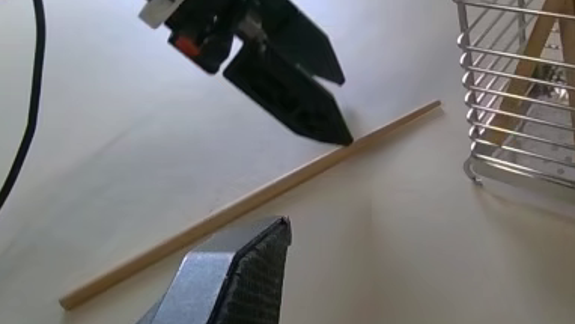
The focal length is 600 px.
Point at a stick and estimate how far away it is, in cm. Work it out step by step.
Location: (229, 213)
Edges: (61, 305), (438, 101)
Size in pixels = √((438 − 61)² + (305 − 101)²) = 429 px
Physical size ≈ 24.0 cm
Distance from the camera = focal length × physical size ÷ size in pixels = 600 × 24.0 ÷ 429 = 33.6 cm
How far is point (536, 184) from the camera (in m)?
0.299
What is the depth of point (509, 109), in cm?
30.1
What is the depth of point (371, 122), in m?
0.365
